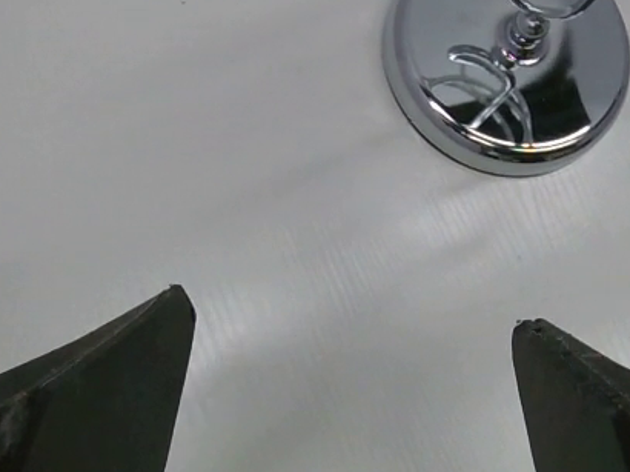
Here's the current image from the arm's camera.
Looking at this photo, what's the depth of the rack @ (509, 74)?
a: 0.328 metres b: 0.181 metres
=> a: 0.328 metres
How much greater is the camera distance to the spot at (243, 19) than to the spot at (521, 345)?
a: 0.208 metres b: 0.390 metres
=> a: 0.208 metres
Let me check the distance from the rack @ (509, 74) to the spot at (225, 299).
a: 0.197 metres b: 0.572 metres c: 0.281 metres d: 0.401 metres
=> a: 0.197 metres
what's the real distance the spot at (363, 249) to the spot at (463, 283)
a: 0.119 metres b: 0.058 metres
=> b: 0.058 metres
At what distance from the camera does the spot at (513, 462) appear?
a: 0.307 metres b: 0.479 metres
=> a: 0.307 metres
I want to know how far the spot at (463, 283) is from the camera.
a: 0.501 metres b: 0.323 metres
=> b: 0.323 metres
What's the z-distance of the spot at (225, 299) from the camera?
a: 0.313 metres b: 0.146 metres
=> a: 0.313 metres
